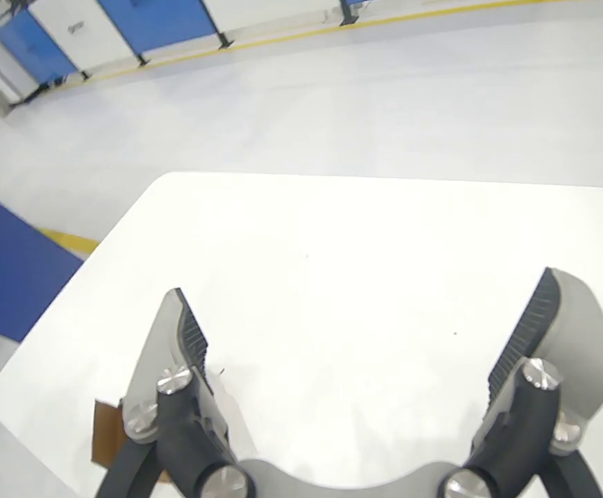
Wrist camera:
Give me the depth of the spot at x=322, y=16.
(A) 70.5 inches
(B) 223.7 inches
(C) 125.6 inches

C

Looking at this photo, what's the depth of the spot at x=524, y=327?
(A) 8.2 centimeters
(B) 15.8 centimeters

A

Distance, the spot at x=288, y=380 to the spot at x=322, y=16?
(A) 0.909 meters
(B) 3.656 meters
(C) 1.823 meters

B

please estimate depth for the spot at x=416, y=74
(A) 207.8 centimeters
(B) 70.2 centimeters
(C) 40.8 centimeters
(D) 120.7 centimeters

A

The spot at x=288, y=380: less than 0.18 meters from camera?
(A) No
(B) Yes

A

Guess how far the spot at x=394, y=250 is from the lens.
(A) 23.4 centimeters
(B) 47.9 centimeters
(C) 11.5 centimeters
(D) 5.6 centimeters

B

